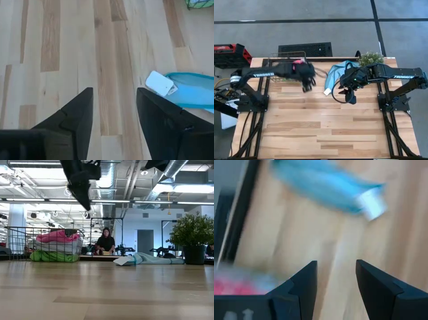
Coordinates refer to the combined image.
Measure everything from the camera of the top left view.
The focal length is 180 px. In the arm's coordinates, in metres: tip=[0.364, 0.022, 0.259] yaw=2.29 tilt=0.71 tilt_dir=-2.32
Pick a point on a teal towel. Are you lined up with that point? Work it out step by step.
Teal towel: pixel (210, 98)
Where the gripper would land if lowered vertically: (115, 117)
Gap right in the image: about 0.185 m
Gap up in the image: about 0.034 m
Image right, in the arm's axes = (cos(yaw), sin(yaw)) = (cos(2.29), sin(2.29)) = (-0.659, 0.752)
Image up, in the arm's axes = (-sin(yaw), cos(yaw)) = (-0.752, -0.659)
Move = gap right * image right + gap up * image up = 0.185 * (-0.659, 0.752) + 0.034 * (-0.752, -0.659) = (-0.147, 0.117) m
Target = tip + move = (0.364, 0.022) + (-0.147, 0.117) = (0.217, 0.139) m
Length of the move = sqrt((-0.147)^2 + 0.117^2) = 0.188 m
Lined up (within 0.02 m)? 0.188 >= 0.02, so no
